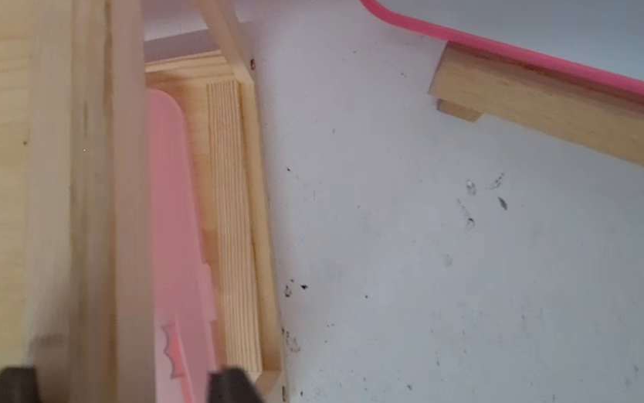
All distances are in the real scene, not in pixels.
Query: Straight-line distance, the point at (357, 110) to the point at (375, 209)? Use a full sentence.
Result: Measured in 3D, the distance from the point at (357, 110) to the point at (375, 209) is 0.052 metres.
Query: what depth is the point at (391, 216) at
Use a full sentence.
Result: Relative to the camera, the point at (391, 216) sits at a depth of 0.314 metres.
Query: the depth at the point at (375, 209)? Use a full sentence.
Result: Looking through the camera, the point at (375, 209) is about 0.314 metres away.
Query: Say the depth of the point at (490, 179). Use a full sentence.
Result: The z-distance from the camera to the point at (490, 179) is 0.315 metres.
